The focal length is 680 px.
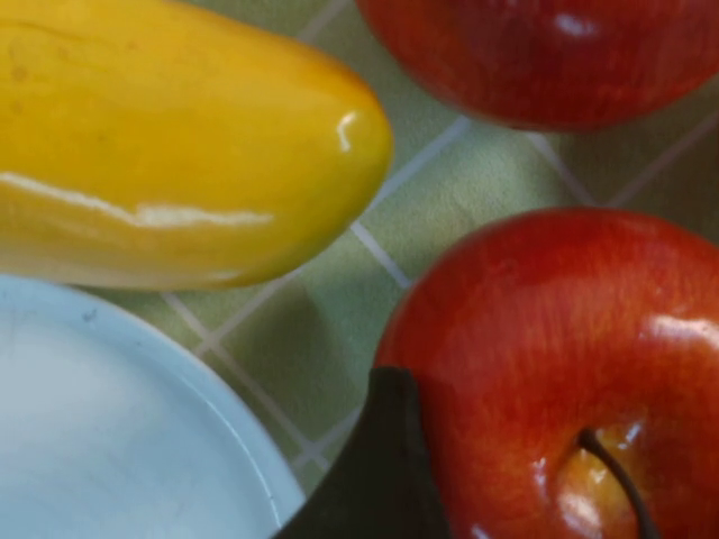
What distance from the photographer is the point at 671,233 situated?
110mm

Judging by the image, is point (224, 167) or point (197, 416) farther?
point (197, 416)

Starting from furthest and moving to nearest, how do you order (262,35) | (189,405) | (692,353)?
(189,405), (262,35), (692,353)

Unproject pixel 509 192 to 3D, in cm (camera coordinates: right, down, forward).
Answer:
(3.7, -2.1, 16.2)

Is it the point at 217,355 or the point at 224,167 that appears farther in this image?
the point at 217,355

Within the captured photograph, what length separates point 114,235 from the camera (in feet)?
0.379

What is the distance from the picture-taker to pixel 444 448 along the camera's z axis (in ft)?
0.339

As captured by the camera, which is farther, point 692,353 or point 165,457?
point 165,457

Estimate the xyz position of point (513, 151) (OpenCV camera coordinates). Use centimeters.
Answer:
(3.8, -3.0, 16.1)

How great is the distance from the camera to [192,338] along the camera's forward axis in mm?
172

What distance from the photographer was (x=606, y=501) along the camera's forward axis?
0.105 metres

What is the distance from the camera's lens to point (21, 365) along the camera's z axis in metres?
0.170

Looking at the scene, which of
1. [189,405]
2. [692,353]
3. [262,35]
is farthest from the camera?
[189,405]

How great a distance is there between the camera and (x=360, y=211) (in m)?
0.129

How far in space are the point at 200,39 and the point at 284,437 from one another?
10.1cm

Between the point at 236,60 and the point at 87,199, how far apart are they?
0.112 ft

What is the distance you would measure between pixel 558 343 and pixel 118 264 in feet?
0.249

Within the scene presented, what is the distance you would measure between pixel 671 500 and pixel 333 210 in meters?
0.073

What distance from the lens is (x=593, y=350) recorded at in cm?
10.1

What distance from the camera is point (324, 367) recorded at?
17.1 cm

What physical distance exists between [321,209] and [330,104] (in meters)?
0.018

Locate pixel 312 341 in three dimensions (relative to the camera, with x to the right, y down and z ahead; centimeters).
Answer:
(-1.1, 1.6, 17.0)

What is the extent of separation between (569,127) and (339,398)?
8.8cm
